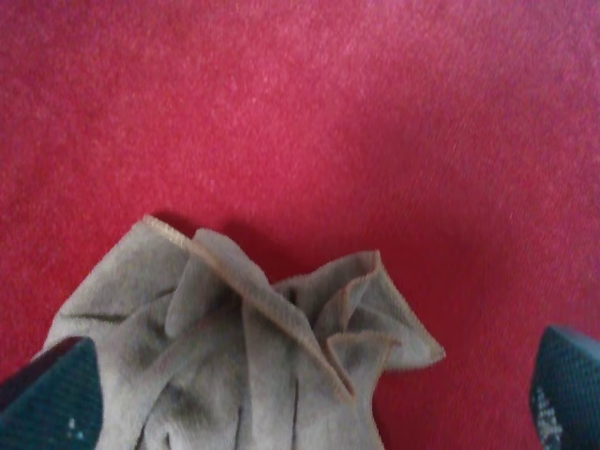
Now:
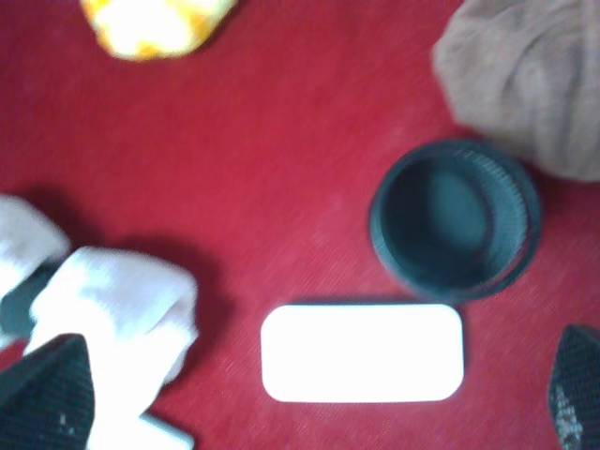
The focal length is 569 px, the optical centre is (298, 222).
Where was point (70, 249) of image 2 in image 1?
out of view
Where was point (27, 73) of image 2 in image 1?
out of view
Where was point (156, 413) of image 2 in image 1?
out of view
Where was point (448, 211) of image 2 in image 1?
out of view
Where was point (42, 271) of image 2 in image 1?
out of view
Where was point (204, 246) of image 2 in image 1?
out of view
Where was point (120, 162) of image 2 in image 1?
out of view
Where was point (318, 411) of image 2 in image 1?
out of view
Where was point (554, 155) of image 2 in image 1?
out of view
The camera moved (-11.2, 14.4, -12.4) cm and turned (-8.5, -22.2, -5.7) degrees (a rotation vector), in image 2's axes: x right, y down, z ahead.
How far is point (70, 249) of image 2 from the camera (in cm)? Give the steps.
Same point in image 1: out of view, so can't triangulate
Depth ≈ 41.0 cm
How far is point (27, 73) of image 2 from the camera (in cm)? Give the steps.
Same point in image 1: out of view, so can't triangulate
Depth ≈ 41.4 cm
